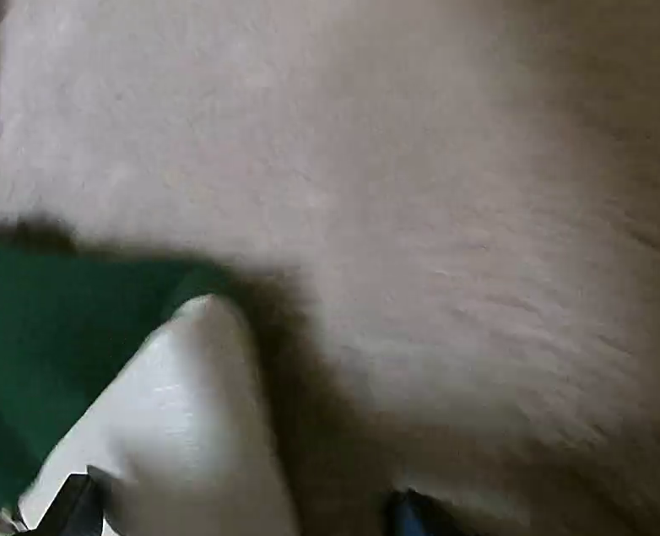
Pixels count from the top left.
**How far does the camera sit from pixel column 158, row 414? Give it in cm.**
I'd estimate 9.5 cm.

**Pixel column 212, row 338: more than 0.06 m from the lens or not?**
yes

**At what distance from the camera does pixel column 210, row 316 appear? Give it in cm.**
Maybe 9.4 cm.

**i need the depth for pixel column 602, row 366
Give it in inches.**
Approximately 2.8 in.

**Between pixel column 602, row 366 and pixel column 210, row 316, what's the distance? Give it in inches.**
About 2.7 in, straight-line.

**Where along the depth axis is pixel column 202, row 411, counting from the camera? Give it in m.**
Close to 0.092 m.

